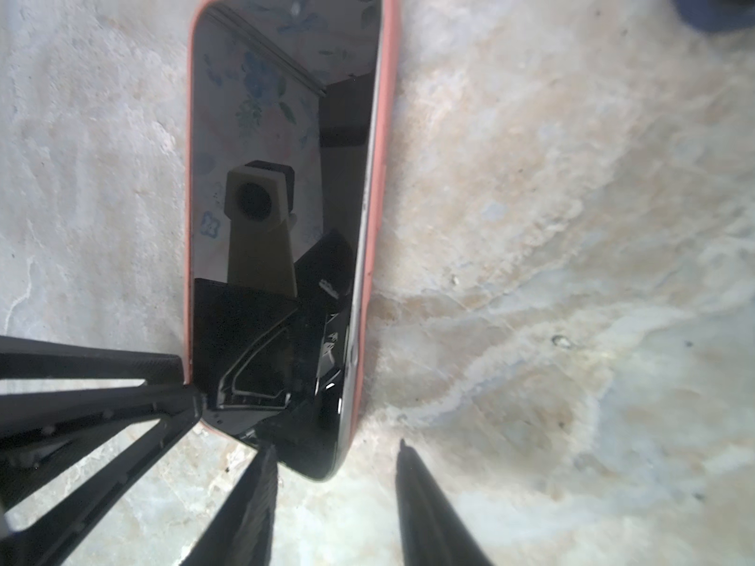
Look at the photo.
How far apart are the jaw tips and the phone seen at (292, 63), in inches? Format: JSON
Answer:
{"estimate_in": 4.7}
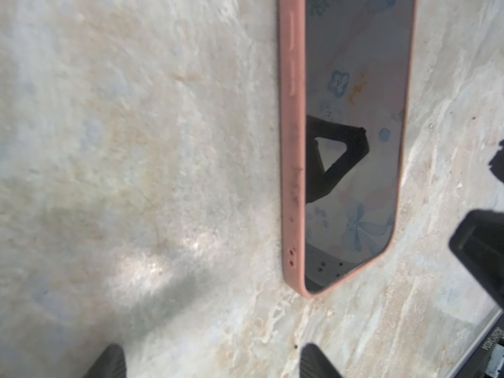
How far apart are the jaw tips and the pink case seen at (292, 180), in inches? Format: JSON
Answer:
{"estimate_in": 2.6}
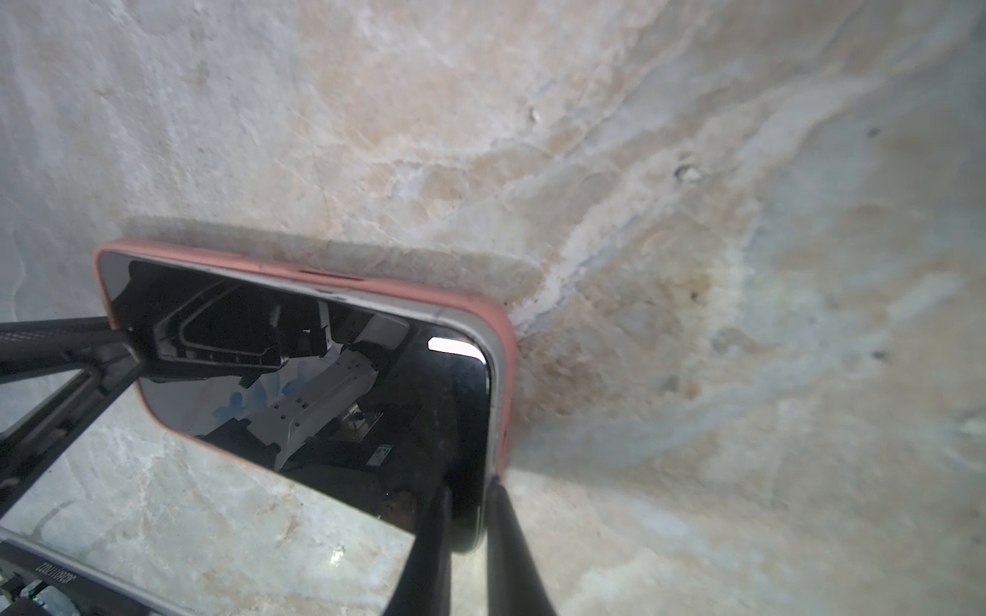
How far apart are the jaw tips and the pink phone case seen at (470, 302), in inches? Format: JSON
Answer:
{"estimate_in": 2.1}
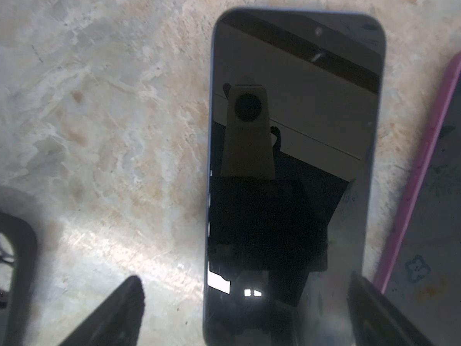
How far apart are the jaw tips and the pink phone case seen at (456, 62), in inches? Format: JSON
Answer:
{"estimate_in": 4.8}
